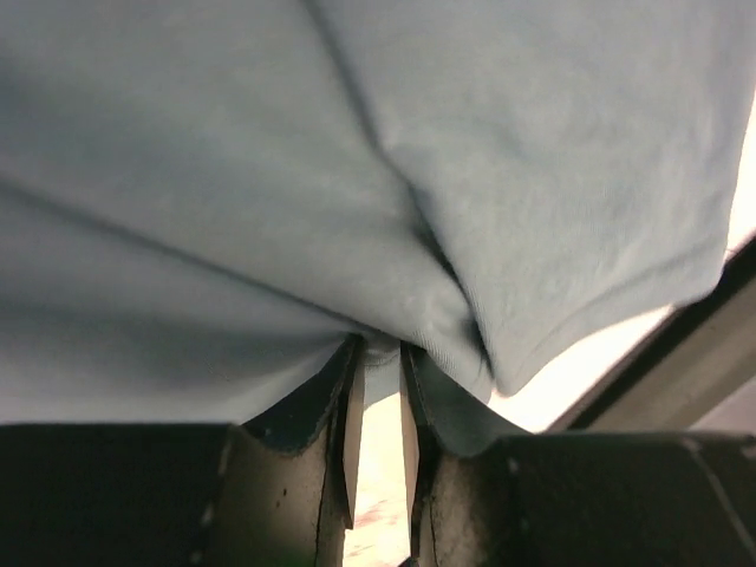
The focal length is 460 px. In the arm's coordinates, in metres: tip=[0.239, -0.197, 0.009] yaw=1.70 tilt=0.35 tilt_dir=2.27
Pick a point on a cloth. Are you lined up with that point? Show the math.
Cloth: pixel (251, 182)
Going straight down, the gripper lands at: (377, 337)
Gap right in the image: about -0.029 m
Gap up in the image: about 0.060 m
Image right, in the arm's axes = (cos(yaw), sin(yaw)) = (cos(1.70), sin(1.70)) = (-0.129, 0.992)
Image up, in the arm's axes = (-sin(yaw), cos(yaw)) = (-0.992, -0.129)
Move = gap right * image right + gap up * image up = -0.029 * (-0.129, 0.992) + 0.060 * (-0.992, -0.129) = (-0.056, -0.037) m
Goal = tip + move = (0.239, -0.197) + (-0.056, -0.037) = (0.183, -0.234) m
Distance to move = sqrt((-0.056)^2 + (-0.037)^2) = 0.067 m
Lined up (within 0.02 m)? 0.067 >= 0.02, so no
